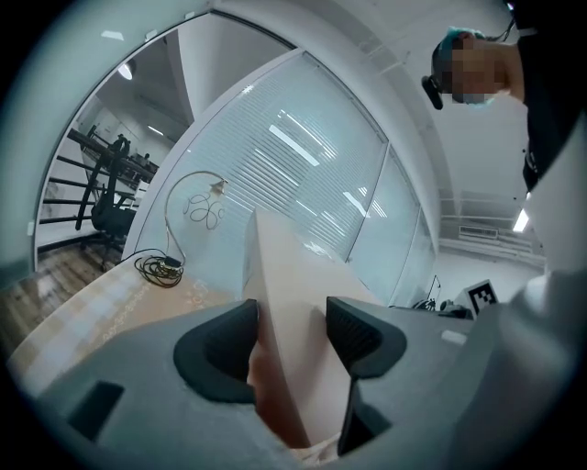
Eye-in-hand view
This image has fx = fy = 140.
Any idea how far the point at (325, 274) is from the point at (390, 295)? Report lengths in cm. approximately 172.7 centimetres
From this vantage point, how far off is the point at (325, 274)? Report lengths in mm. approximately 142 millimetres
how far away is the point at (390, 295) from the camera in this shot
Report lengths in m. approximately 1.314 metres
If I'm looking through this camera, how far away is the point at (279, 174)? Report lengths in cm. approximately 65.7 centimetres
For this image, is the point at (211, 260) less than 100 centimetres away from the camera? yes
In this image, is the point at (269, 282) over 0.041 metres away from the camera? yes
